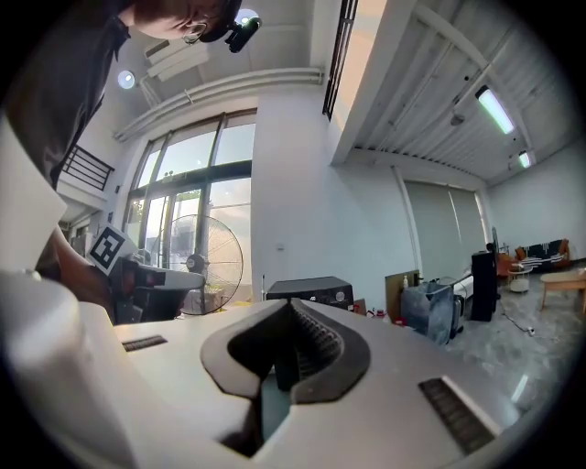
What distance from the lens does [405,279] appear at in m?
1.547

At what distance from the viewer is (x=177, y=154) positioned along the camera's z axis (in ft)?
7.871

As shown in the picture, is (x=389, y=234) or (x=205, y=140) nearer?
(x=389, y=234)

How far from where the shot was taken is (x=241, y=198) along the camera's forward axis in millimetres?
2189

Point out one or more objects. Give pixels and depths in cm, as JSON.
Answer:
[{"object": "machine", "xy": [310, 291], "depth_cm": 89.2}]

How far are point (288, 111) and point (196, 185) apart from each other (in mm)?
2264

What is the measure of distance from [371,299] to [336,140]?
2110mm

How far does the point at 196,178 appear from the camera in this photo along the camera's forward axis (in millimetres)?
2166

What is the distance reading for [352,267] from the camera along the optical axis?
1669 mm

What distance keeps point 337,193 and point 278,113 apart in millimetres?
1992

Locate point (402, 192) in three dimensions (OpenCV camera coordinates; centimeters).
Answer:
(177.9, -67.6, 189.4)

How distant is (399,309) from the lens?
1.528 meters

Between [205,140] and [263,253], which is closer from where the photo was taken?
[263,253]

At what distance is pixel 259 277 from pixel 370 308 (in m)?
1.500

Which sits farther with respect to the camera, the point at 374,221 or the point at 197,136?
the point at 197,136

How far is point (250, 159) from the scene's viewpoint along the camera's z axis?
7.380ft

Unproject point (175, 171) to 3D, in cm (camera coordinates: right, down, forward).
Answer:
(-250.7, -131.4, 225.9)

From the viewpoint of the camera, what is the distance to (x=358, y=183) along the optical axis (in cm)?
188.7
